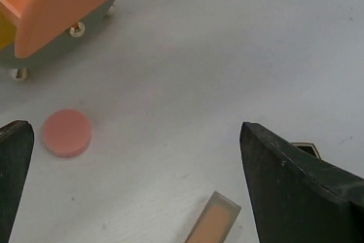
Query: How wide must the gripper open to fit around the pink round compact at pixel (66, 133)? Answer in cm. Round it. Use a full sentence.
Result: The pink round compact at pixel (66, 133) is approximately 6cm in width.
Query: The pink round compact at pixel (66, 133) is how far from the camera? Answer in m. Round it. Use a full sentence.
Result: From the viewpoint of this photo, the pink round compact at pixel (66, 133) is 0.43m away.
